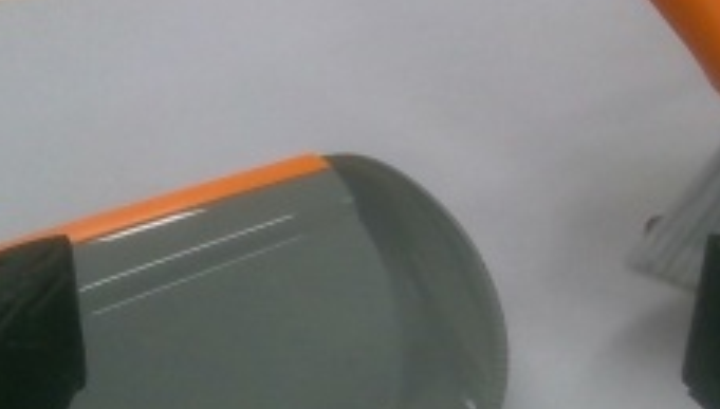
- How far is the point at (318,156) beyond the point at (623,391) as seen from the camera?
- By about 0.060 m.
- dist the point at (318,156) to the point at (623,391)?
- It comes to 0.136 m.
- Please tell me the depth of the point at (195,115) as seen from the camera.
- 0.291 m or so.
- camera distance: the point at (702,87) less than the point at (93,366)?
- No
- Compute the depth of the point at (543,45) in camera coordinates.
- About 0.386 m from the camera.
